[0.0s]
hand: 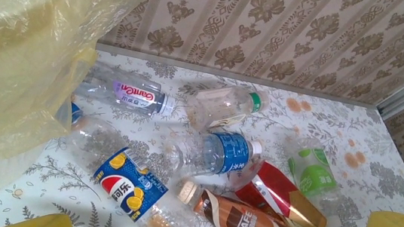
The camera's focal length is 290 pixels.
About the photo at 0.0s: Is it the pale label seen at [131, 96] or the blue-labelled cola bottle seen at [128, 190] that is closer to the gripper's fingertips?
the blue-labelled cola bottle
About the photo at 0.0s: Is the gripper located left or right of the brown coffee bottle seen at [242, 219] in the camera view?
left
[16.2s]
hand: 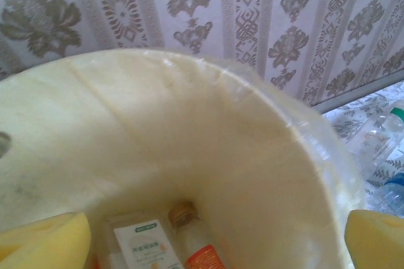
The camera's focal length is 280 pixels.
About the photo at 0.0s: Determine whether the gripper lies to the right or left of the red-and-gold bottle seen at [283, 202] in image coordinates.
left
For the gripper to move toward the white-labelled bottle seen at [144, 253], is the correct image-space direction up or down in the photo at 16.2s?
down
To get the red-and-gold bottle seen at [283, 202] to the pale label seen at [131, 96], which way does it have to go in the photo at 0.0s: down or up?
up
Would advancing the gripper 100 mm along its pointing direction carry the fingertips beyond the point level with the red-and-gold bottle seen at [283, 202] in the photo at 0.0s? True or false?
false
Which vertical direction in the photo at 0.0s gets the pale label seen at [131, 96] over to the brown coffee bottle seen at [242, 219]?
down
